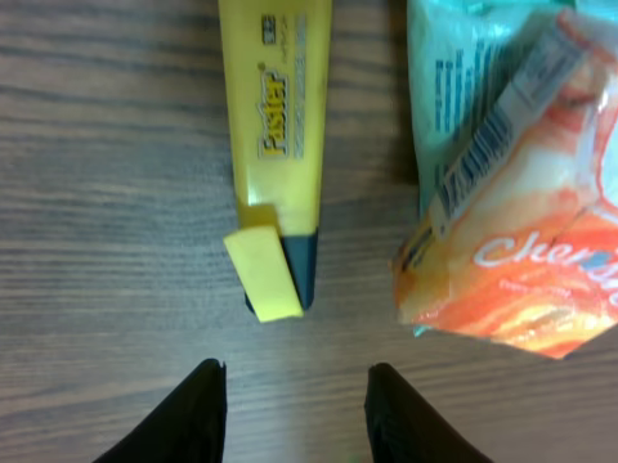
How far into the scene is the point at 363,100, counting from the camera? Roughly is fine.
12 cm

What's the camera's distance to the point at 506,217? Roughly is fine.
9 cm

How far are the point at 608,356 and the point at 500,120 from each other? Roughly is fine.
19 cm

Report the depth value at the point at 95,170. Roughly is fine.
12 cm

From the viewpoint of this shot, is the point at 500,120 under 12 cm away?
yes

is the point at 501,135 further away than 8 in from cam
no

